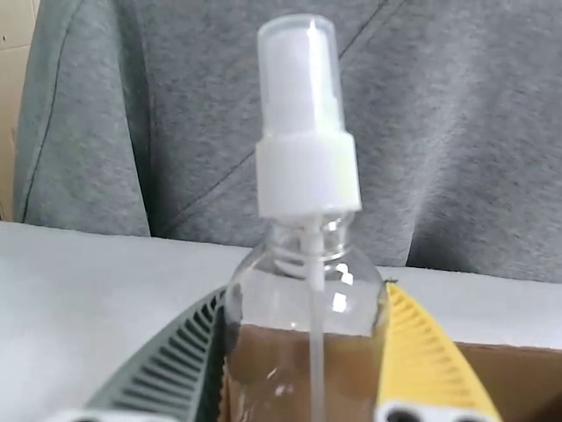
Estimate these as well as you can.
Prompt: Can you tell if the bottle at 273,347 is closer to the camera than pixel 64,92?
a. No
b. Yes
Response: b. Yes

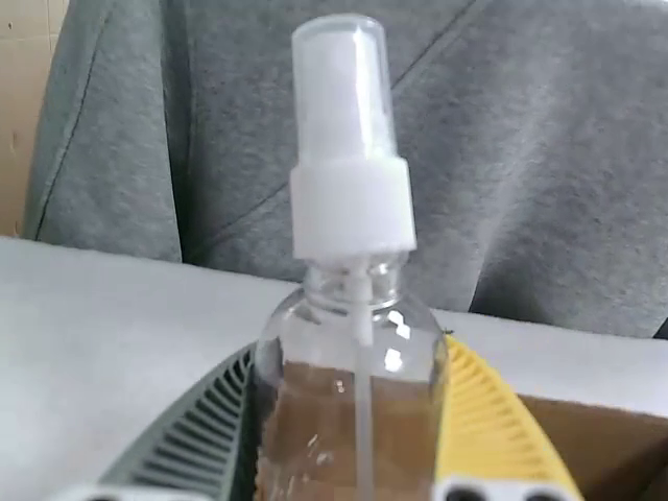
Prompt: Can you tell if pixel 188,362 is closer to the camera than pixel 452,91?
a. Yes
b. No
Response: a. Yes

